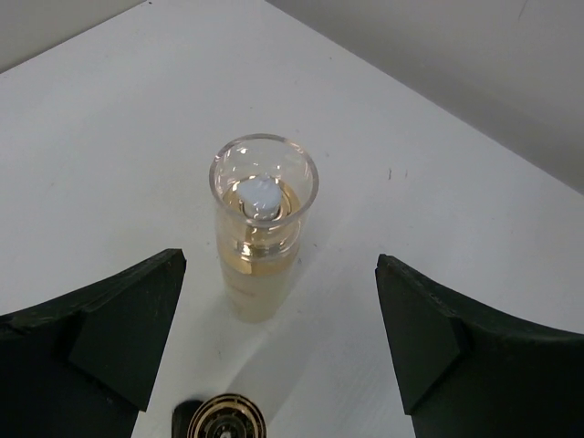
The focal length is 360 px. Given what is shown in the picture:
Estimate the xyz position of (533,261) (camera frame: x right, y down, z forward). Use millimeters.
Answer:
(221, 36, 325)

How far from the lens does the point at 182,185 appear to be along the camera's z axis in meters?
0.320

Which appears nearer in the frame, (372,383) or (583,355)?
(583,355)

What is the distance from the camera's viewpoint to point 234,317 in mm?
271

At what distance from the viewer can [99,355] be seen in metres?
0.088

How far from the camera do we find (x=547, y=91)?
368mm

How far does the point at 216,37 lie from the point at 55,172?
237 millimetres

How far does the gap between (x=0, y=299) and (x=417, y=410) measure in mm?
293

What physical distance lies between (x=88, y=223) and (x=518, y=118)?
45.6 cm

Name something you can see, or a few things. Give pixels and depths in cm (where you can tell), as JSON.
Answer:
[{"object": "short amber bottle", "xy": [226, 419], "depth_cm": 16.0}, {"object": "tall clear pale-yellow bottle", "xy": [262, 239]}]

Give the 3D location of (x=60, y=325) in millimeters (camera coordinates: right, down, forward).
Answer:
(-48, 21, 74)

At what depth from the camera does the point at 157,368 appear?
5.01 inches

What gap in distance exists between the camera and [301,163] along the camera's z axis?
14.4 cm

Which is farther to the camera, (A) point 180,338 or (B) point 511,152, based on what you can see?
(B) point 511,152

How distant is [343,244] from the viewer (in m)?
0.311

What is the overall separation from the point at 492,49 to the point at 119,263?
1.376ft

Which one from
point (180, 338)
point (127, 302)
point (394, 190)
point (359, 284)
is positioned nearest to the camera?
point (127, 302)

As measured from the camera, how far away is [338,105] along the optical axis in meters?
0.390
